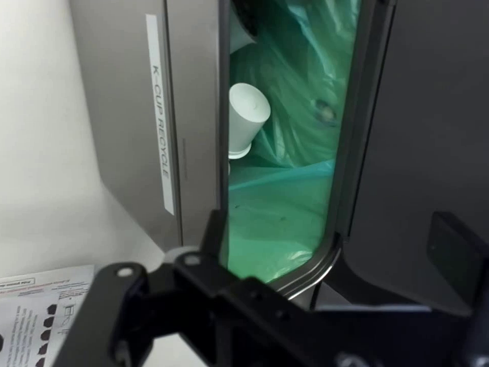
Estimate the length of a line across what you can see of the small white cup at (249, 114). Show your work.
Real size ≈ 5.4 cm
Endpoints: (249, 149), (250, 84)
Size in the image = √((250 − 249)² + (149 − 84)²) = 65 px
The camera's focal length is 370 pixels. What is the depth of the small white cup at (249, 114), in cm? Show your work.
Distance from the camera = focal length × real size / size in the image = 370 × 5.4 / 65 = 30.7 cm
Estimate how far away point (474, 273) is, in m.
0.127
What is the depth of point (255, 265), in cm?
29.9
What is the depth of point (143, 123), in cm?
24.0
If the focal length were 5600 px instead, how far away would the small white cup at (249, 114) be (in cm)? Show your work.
Distance from the camera = focal length × real size / size in the image = 5600 × 5.4 / 65 = 465.2 cm
